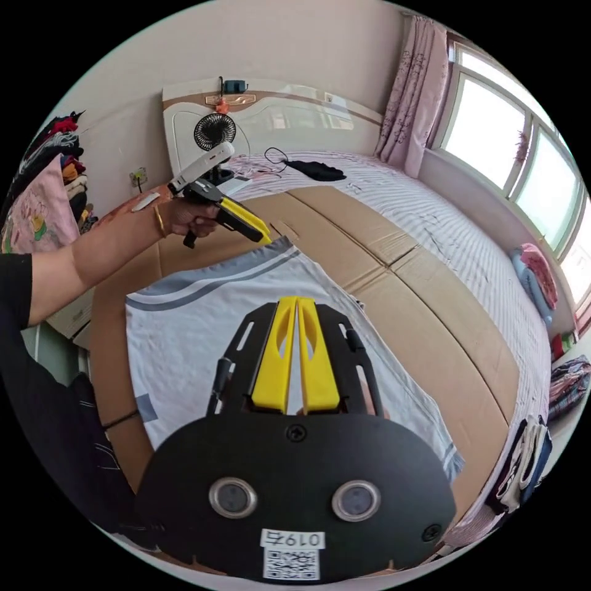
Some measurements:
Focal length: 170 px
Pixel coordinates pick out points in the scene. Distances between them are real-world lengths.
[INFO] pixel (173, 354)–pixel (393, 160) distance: 2.900 metres
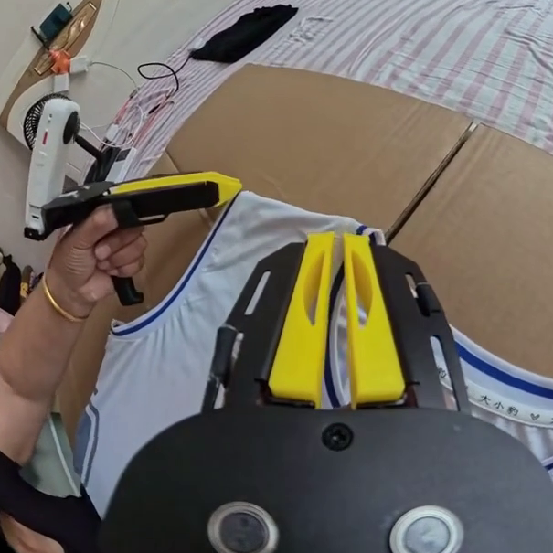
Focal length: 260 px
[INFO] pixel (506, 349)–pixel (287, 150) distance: 0.356 metres
